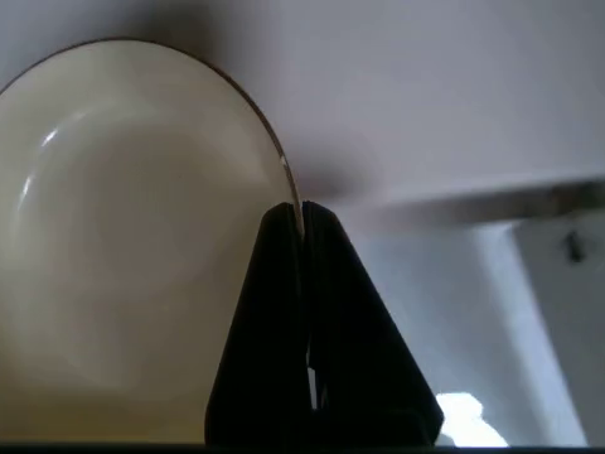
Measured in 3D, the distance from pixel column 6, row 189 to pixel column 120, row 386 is 9.2 cm.
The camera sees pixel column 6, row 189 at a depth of 15.8 cm.
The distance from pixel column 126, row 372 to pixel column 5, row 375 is 4.5 cm.
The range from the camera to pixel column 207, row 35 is 19.1 cm.
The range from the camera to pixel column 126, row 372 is 16.2 cm.
